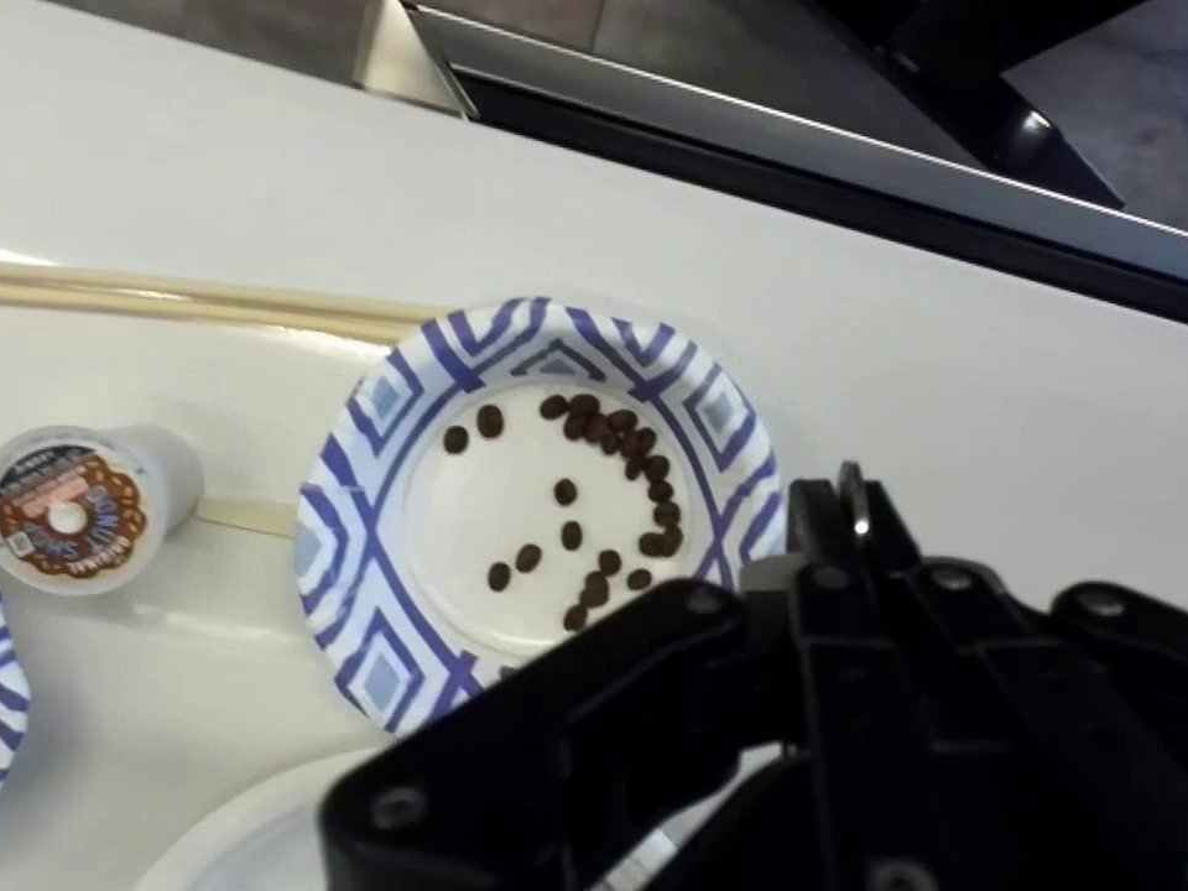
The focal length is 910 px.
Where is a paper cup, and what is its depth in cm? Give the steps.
Location: (87, 490)
Endpoints: (89, 429), (91, 594)
Size in pixels = √((91 − 89)² + (594 − 429)²) = 165 px
Actual size ≈ 4.8 cm
Depth = focal length × actual size ÷ size in pixels = 910 × 4.8 ÷ 165 = 26.5 cm
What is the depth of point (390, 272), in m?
0.296
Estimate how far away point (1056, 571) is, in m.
0.342
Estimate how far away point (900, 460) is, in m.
0.328
